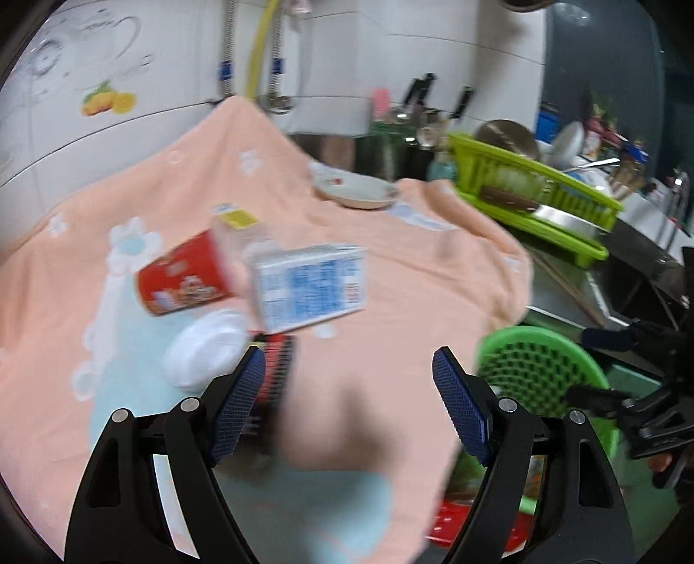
Query: What is the distance between the camera and pixel (533, 109) in cm? Number only.
Result: 50.6
Query: Need the farther of pixel (247, 103) and pixel (181, 369) from the camera.
Result: pixel (247, 103)
Query: Order pixel (208, 74) and pixel (321, 478) by distance to the camera: which is closest?
Result: pixel (321, 478)
Query: Could you tell me how far apart pixel (203, 170) and pixel (247, 103) really are in cm? Number only.
Result: 15.0
Query: What's the range from the camera to pixel (531, 259) in cm? Number only.
Result: 42.4
